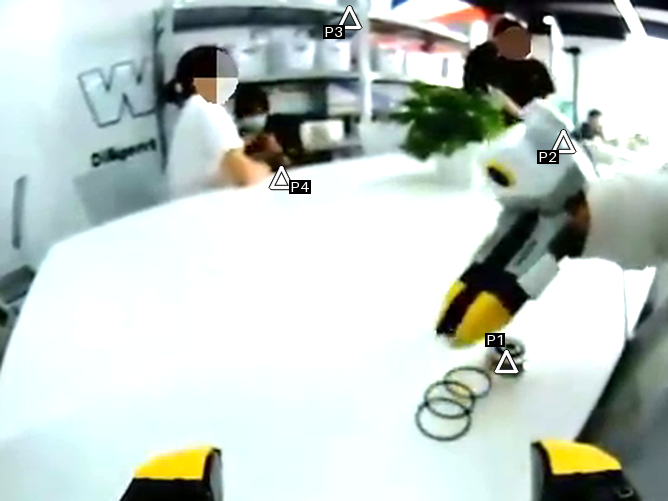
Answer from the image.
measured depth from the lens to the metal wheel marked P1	0.274 m
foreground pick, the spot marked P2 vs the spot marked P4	the spot marked P2
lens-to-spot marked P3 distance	2.291 m
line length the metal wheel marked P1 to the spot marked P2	0.193 m
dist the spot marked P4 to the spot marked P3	1.925 m
